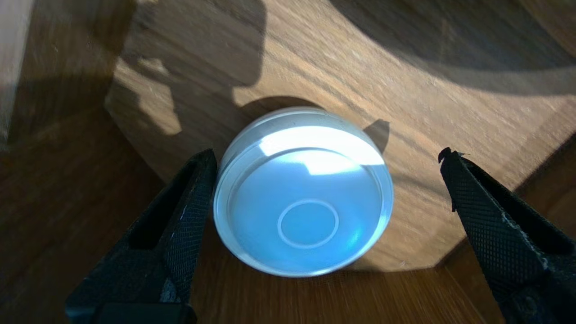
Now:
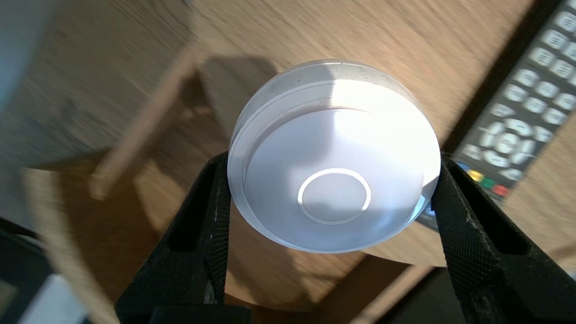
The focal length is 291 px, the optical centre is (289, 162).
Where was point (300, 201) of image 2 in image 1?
moved
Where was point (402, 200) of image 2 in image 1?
moved
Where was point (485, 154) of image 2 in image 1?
out of view
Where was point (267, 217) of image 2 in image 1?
moved
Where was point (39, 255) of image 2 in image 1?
out of view
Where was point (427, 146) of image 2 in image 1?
moved
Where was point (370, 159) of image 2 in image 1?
moved
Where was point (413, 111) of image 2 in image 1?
moved
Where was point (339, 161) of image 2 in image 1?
moved
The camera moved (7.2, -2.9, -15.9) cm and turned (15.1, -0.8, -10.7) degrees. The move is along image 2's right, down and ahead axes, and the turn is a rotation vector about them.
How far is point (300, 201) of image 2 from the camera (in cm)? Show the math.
Same point in image 1: it moved, so can't triangulate
Estimated depth ~ 9.6 cm
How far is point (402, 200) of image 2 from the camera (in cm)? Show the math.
Same point in image 1: it moved, so can't triangulate
Estimated depth ~ 9.6 cm
